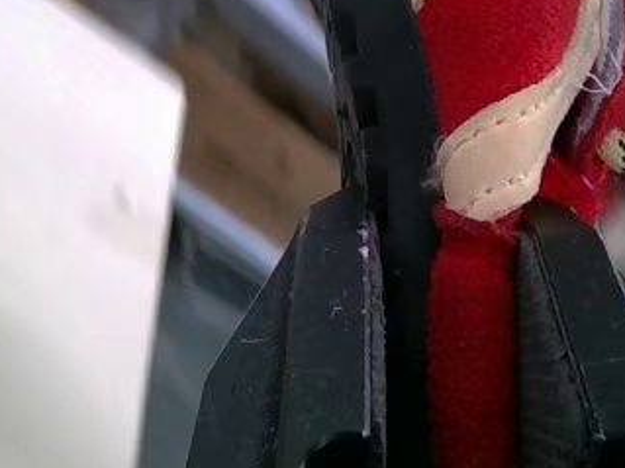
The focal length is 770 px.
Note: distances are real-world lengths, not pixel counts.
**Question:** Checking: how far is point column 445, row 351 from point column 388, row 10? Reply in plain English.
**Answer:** A straight line from point column 445, row 351 to point column 388, row 10 would be 3.9cm long.

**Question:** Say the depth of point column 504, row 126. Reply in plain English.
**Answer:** Point column 504, row 126 has a depth from the camera of 8.1cm.

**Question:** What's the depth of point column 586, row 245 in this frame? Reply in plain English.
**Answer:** The distance from the camera to point column 586, row 245 is 7.5cm.

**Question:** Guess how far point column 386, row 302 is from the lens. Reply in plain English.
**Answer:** The z-distance from the camera to point column 386, row 302 is 8.2cm.

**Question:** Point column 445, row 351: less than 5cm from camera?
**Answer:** no

